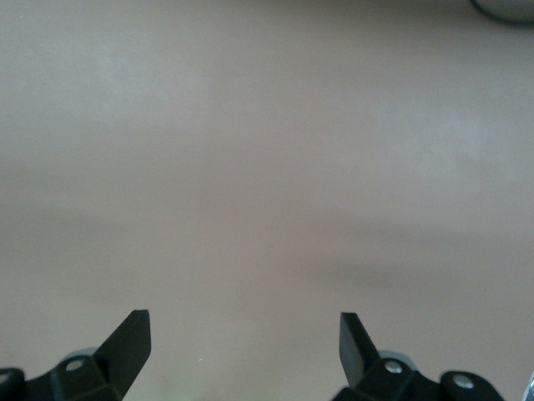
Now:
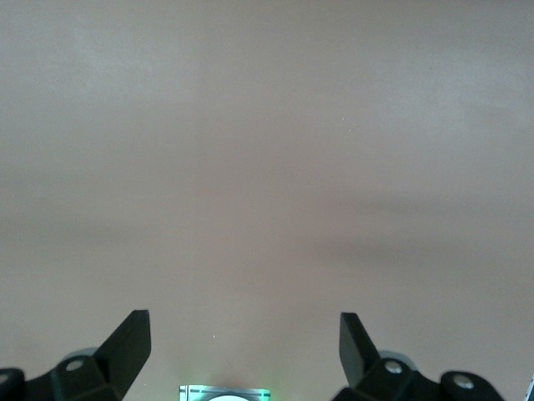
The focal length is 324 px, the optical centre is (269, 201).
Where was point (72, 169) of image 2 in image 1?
[80, 184]
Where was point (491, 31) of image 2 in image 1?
[484, 92]
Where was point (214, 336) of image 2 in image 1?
[201, 358]
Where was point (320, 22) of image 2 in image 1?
[329, 69]
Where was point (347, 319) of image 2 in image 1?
on the gripper
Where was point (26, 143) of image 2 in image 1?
[39, 155]
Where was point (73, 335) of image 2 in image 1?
[61, 346]
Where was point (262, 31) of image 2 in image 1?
[274, 73]
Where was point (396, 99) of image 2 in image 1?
[394, 146]
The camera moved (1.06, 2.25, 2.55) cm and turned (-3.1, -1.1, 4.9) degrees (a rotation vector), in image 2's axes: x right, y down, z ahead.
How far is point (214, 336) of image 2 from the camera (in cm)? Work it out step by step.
Match in image 1: (201, 358)
Lens distortion: small
Corrected for the turn = (201, 358) rotated by (3.1, 1.1, -4.9) degrees = (222, 341)
Disparity in x = 222 - 214 = 8 px, too small to triangulate
Estimated depth ≈ 64.9 cm
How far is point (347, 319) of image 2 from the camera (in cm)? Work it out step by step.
Match in image 1: it moves with the camera, so can't triangulate
Estimated depth ≈ 13.8 cm
